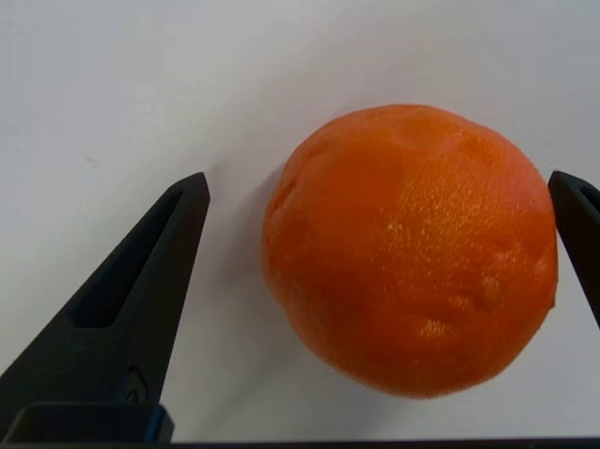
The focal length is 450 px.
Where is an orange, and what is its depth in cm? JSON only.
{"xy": [409, 227], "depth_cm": 8.6}
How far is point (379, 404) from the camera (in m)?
0.171
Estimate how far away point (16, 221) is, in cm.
12.9
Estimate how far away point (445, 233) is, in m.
0.086
